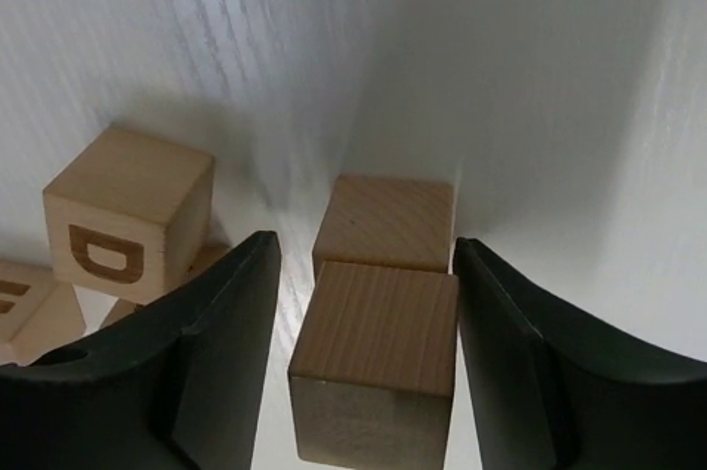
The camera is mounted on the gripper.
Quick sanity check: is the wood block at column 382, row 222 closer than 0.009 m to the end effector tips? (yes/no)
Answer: No
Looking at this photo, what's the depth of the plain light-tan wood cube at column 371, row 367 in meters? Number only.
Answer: 0.103
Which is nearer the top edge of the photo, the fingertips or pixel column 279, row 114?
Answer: Pixel column 279, row 114
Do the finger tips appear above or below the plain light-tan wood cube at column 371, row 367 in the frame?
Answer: Above
